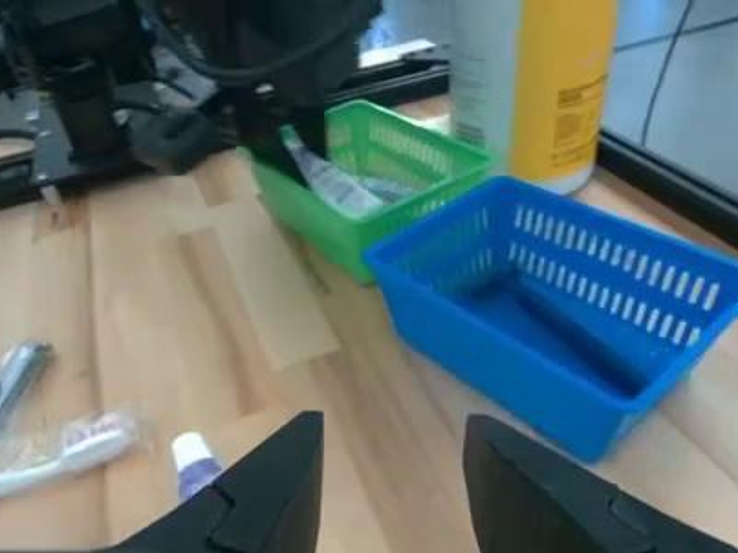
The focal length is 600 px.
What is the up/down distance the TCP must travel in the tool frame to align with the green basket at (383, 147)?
up by 2.9 centimetres
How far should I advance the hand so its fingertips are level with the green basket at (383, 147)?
around 37.6 centimetres
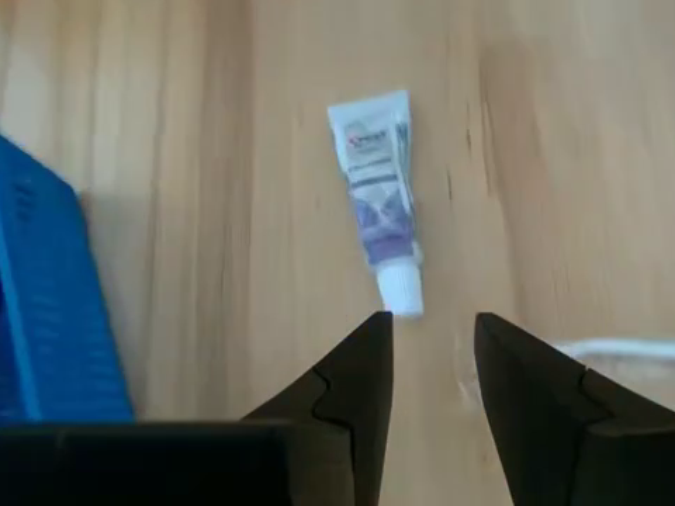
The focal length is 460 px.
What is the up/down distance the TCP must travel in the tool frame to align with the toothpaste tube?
up by 4.3 centimetres
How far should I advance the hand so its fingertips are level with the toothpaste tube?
around 11.4 centimetres
